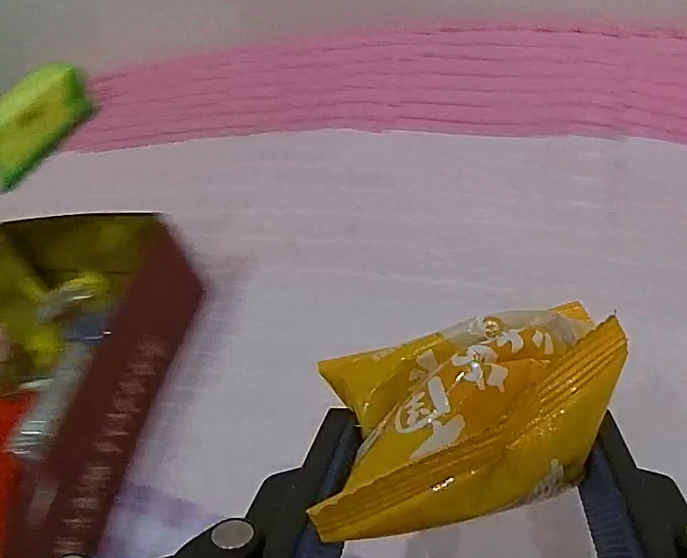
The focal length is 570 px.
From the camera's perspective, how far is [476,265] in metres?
0.256

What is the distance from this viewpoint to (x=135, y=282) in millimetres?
253

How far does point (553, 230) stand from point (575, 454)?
183 millimetres

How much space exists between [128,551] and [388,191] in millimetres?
222

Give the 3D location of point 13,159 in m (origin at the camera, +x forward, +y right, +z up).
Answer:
(0.486, -0.328, 0.112)

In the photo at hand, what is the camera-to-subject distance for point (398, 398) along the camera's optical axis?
106mm

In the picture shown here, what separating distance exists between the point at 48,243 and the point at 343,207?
0.621ft

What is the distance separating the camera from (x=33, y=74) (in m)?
0.512

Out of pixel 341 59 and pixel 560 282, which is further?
pixel 341 59

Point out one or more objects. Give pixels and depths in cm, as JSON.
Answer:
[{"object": "yellow snack packet", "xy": [482, 418], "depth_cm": 9.2}]

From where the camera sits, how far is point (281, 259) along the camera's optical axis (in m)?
0.298

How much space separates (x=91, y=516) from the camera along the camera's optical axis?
215 millimetres

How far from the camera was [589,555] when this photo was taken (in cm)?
15.8

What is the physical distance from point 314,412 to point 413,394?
13.6 centimetres

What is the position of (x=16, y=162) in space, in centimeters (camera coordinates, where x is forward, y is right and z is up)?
(48.9, -32.6, 10.9)

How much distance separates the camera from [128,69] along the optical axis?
1.916ft

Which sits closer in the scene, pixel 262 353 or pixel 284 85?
pixel 262 353

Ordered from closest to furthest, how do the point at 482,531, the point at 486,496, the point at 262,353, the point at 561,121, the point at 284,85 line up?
the point at 486,496 → the point at 482,531 → the point at 262,353 → the point at 561,121 → the point at 284,85
